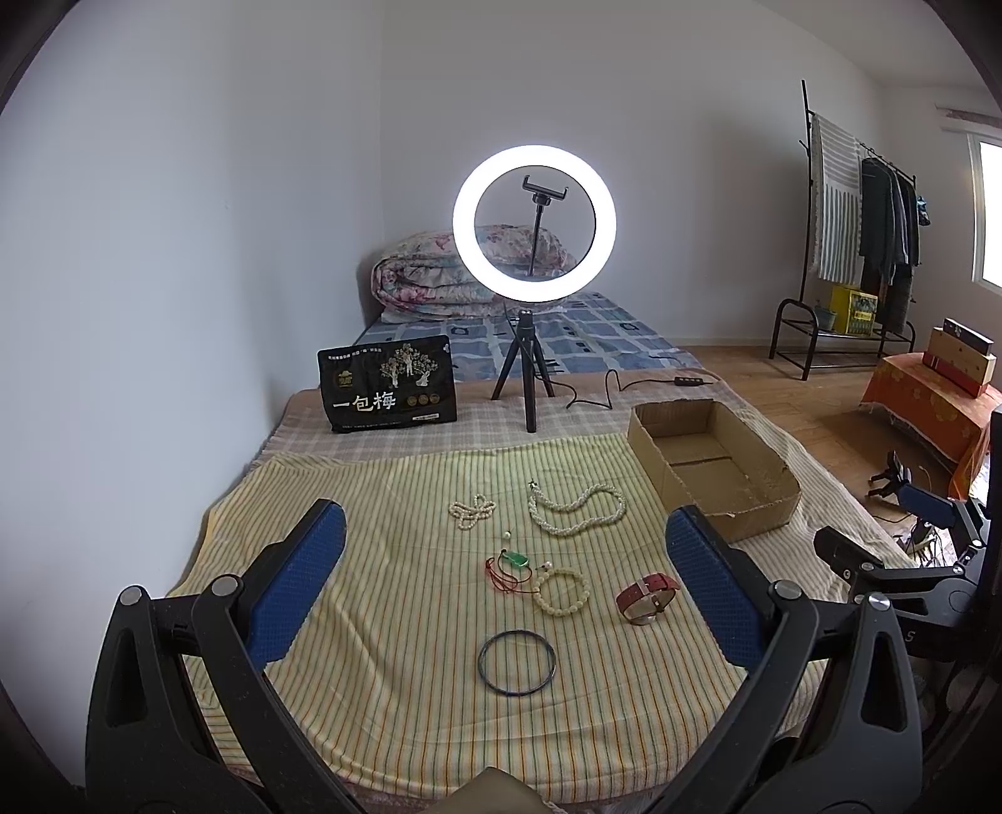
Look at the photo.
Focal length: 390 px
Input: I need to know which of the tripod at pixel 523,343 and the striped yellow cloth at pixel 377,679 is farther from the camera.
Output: Looks like the tripod.
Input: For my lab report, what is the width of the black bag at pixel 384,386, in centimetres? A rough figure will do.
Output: Somewhere near 15 centimetres.
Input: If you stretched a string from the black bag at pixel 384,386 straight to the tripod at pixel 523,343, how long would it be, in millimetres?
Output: The distance is about 248 millimetres.
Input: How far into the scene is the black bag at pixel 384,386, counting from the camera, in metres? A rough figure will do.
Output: Roughly 0.64 metres.
